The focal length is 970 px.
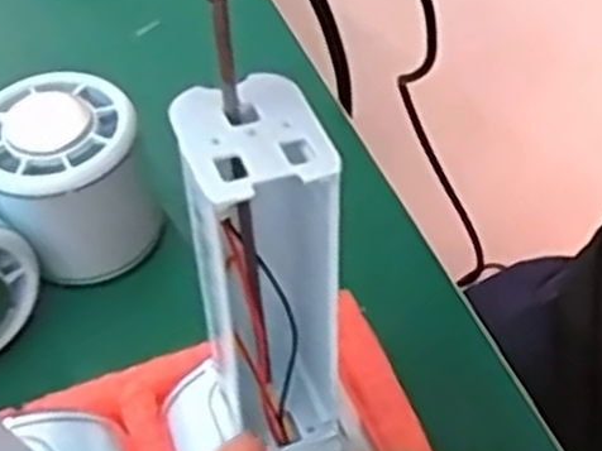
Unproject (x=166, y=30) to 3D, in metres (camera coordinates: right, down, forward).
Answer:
(-0.063, -0.092, 0.473)

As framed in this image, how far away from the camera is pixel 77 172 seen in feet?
1.070

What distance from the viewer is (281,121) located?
0.606 ft

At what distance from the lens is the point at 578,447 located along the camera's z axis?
39.5cm

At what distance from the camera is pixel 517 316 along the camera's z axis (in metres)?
0.500

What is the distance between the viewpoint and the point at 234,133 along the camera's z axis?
18.3 cm

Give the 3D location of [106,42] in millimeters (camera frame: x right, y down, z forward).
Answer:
(-91, -86, 477)

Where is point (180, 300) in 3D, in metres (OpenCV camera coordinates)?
(-0.046, 0.029, 0.380)

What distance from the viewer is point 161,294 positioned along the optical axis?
0.377 meters

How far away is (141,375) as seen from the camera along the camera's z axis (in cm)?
29.1

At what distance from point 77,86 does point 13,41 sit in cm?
14.5

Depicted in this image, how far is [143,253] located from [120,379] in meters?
0.086

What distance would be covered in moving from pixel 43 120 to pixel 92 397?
0.110 meters

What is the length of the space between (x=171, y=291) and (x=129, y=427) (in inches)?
4.01

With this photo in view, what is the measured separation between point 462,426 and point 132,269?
0.503 feet

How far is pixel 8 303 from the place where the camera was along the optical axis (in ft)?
1.119

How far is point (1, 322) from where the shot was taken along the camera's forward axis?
13.48 inches
